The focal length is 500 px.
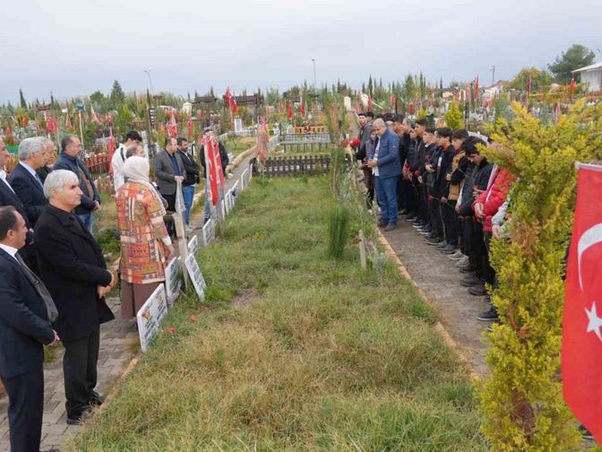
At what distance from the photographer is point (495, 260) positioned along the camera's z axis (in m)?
2.13

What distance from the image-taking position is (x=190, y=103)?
83.9 ft

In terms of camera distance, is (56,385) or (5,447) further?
(56,385)

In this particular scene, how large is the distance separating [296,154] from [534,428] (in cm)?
1574

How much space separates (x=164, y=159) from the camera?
772cm

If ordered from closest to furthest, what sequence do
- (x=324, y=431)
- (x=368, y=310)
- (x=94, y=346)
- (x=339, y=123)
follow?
1. (x=324, y=431)
2. (x=94, y=346)
3. (x=368, y=310)
4. (x=339, y=123)

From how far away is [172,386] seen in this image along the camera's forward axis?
3430 mm

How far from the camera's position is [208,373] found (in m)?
3.64

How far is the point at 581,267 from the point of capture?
1.68 m

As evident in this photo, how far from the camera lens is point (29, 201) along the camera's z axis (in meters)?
4.33

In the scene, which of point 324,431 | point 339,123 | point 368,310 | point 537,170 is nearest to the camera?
point 537,170

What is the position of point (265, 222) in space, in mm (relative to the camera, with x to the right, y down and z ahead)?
(-591, -53, 8381)

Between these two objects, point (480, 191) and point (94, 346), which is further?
point (480, 191)

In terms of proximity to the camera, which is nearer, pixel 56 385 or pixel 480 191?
pixel 56 385

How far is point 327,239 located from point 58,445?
15.1ft

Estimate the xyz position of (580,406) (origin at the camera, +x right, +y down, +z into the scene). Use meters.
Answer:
(0.94, 0.61, 1.71)

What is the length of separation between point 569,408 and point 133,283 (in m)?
3.75

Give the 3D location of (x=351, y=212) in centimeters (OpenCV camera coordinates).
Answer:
(63, -16, 631)

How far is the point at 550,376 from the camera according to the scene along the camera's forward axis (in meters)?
2.03

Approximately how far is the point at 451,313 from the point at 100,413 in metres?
3.26

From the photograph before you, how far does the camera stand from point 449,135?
667cm

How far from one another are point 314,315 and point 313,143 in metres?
15.4

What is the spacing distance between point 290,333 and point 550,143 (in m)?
2.91
